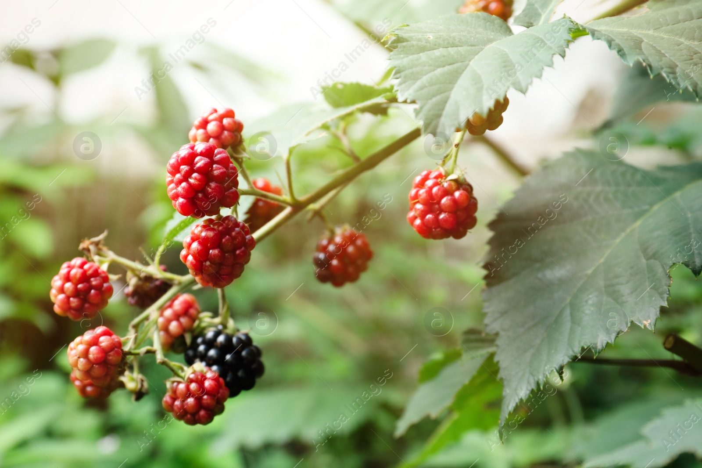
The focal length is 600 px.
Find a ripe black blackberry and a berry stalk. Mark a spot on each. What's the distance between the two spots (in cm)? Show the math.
Ripe black blackberry: at (228, 358), depth ≈ 17.5 cm
Berry stalk: at (335, 183), depth ≈ 18.2 cm
Offset in the image plane ≈ 6.1 cm
Depth offset = 18.2 - 17.5 = 0.7 cm
Distance = √(offset in the image plane² + depth offset²) = √(6.1² + 0.7²) = 6.1 cm
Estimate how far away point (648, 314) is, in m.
0.162
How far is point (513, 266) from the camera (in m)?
0.186
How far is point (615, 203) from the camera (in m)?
0.200
